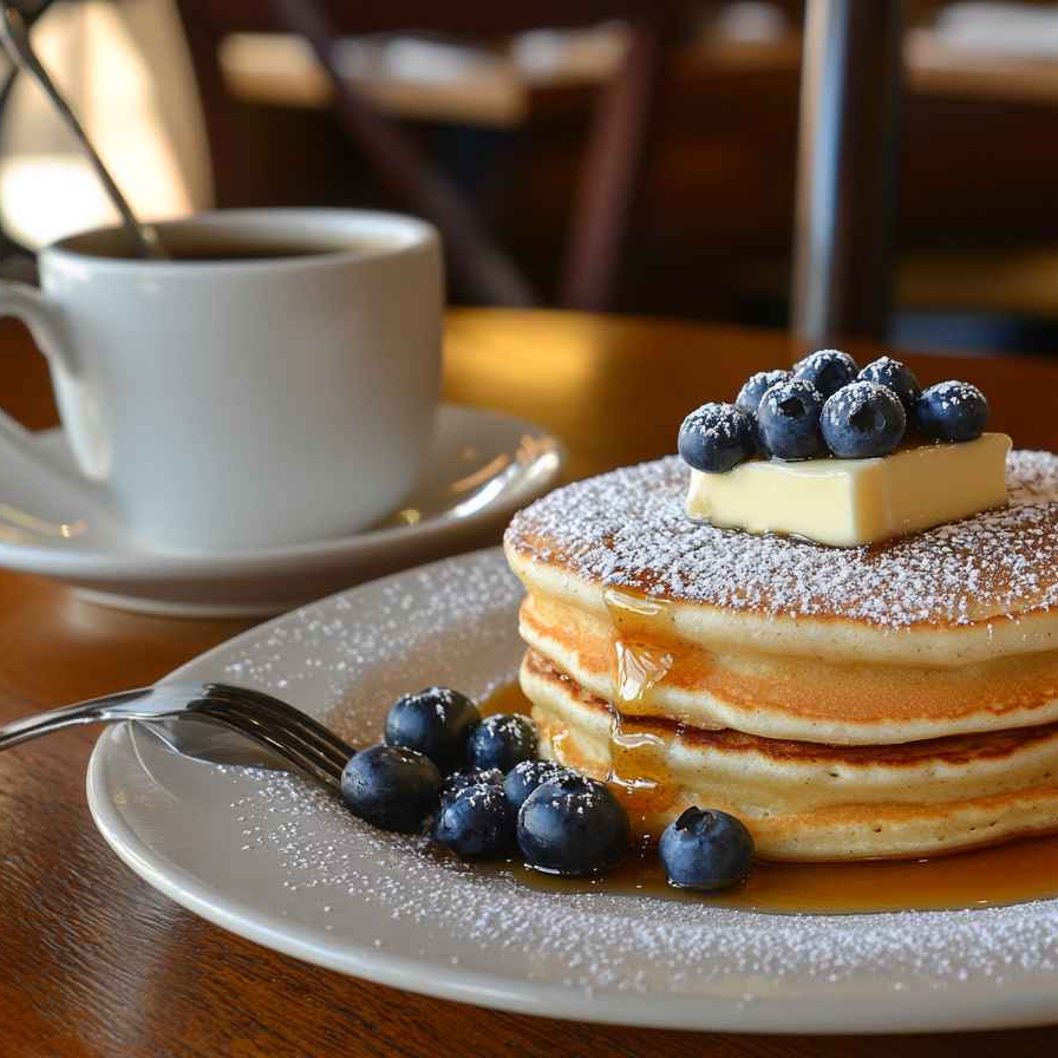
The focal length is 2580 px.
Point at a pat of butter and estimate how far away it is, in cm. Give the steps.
Position in the image: (857, 494)
Edge pixels: (686, 509), (1003, 478)
Span in pixels = √((1003 − 686)² + (509 − 478)²) = 319 px
Real span ≈ 5.9 cm
Distance from the camera = focal length × real span ÷ span in pixels = 2580 × 5.9 ÷ 319 = 47.7 cm
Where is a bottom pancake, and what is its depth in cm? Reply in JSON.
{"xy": [873, 775], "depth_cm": 45.6}
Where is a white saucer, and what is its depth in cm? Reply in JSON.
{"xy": [233, 581], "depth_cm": 54.7}
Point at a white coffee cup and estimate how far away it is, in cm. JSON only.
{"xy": [223, 372], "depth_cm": 58.4}
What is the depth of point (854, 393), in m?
0.475
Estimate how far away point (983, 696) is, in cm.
45.7
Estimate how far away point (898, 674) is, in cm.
45.6
